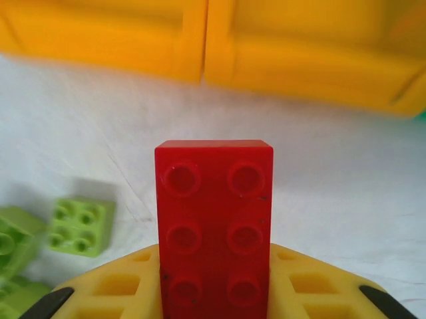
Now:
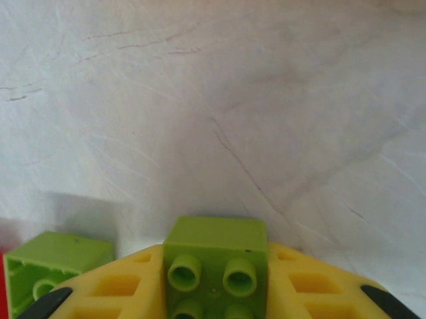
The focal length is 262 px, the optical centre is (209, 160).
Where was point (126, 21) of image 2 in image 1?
[68, 90]
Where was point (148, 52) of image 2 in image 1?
[78, 106]
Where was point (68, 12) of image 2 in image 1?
[37, 82]
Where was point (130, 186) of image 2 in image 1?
[56, 178]
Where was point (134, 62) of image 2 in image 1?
[69, 110]
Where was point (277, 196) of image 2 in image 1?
[139, 186]
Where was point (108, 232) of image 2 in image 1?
[36, 208]
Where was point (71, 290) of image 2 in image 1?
on the gripper
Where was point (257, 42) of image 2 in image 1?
[132, 107]
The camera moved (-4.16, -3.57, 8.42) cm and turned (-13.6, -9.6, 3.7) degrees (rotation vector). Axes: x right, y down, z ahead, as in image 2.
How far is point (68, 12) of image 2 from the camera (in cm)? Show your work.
Same point in image 1: (37, 82)
Lens distortion: small
With the camera's turn undone = (37, 82) rotated by (13.6, 9.6, -3.7) degrees = (75, 30)
Disparity in y = 30 - 12 = 18 px
Pixels from centre = 30 - 160 = -130 px
Depth = (focal length · move down - pixels from centre · move ahead) / disparity = (262 · (-3.57) - (-130) · 8.42) / 18 = (-935.34 - (-1094.6)) / 18 = 159.26 / 18 = 8.8 cm
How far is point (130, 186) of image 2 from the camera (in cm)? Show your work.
Same point in image 1: (56, 178)
Lens distortion: small
With the camera's turn undone = (56, 178) rotated by (13.6, 9.6, -3.7) degrees = (109, 124)
Disparity in y = 124 - 186 = -62 px
Pixels from centre = 124 - 160 = -36 px
Depth = (focal length · move down - pixels from centre · move ahead) / disparity = (262 · (-3.57) - (-36) · 8.42) / (-62) = (-935.34 - (-303.12)) / (-62) = -632.22 / (-62) = 10.2 cm
